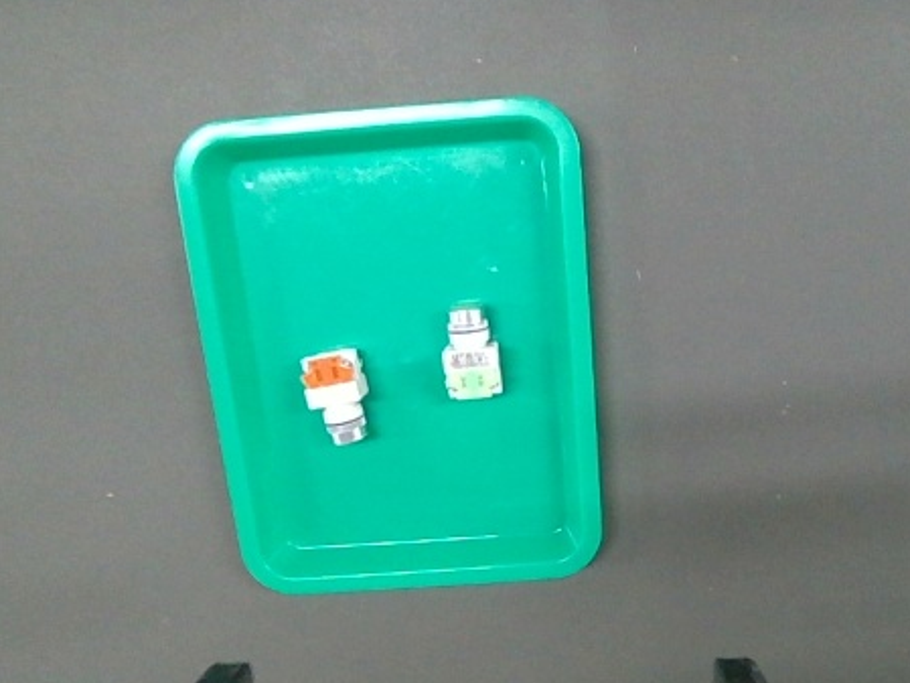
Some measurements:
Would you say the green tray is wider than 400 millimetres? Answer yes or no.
no
